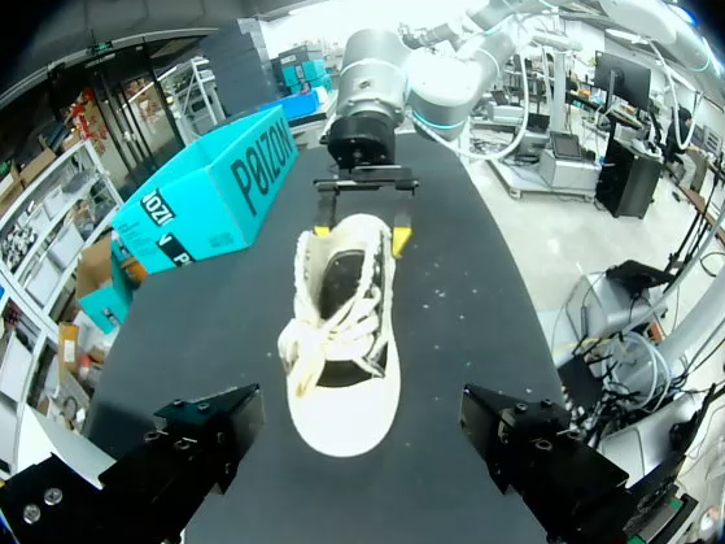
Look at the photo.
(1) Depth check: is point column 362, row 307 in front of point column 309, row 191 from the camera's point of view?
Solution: yep
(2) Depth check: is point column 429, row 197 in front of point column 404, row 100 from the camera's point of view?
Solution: nope
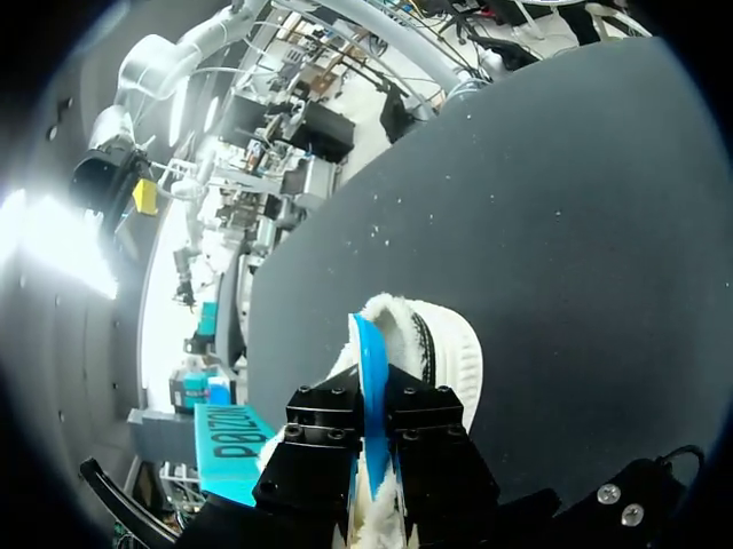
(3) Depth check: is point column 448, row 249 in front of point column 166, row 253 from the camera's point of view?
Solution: yep
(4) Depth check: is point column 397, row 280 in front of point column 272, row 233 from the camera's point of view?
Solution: yep
